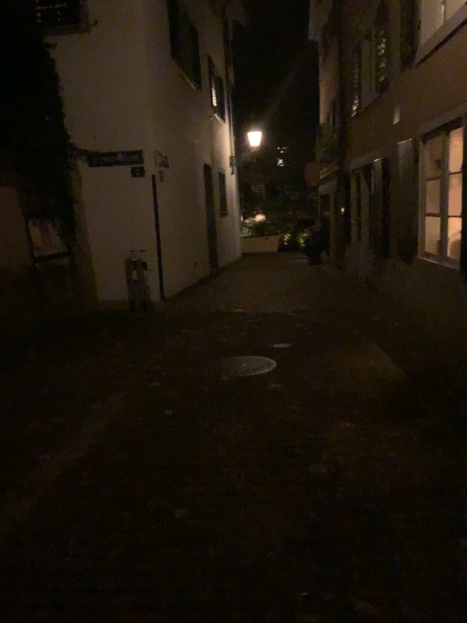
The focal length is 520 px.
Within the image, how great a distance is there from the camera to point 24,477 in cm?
324

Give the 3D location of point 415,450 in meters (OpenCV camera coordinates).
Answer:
(1.12, 0.89, 3.17)

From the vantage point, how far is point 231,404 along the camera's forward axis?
166 inches

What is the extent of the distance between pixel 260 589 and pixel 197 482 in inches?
38.4

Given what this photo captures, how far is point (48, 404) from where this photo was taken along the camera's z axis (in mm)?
4398

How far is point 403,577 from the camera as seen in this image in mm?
2119

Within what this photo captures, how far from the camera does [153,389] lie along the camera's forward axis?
4.66 meters

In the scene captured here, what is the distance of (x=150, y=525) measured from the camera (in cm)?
264

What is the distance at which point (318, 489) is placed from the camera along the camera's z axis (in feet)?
9.34

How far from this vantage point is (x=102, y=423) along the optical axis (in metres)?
3.96

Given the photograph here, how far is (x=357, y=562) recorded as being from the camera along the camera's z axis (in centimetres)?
223

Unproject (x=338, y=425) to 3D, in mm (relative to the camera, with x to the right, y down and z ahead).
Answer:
(737, 846, 3623)

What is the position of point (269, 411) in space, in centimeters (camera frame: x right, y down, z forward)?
(29, 82, 400)

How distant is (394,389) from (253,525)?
212 centimetres
